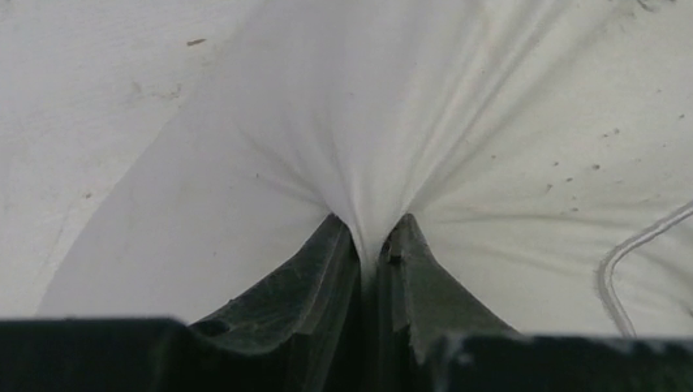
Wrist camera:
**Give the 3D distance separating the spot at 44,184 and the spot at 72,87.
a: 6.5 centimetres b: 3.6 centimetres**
a

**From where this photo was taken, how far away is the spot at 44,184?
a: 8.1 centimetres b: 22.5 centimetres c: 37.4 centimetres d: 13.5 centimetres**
c

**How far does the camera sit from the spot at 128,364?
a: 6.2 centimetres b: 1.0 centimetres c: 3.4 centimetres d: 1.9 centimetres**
c

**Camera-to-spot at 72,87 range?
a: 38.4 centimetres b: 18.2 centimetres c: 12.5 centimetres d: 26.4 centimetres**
a

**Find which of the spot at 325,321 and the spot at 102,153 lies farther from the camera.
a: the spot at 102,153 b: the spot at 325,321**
a

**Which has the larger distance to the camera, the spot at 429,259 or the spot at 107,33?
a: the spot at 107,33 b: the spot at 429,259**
a

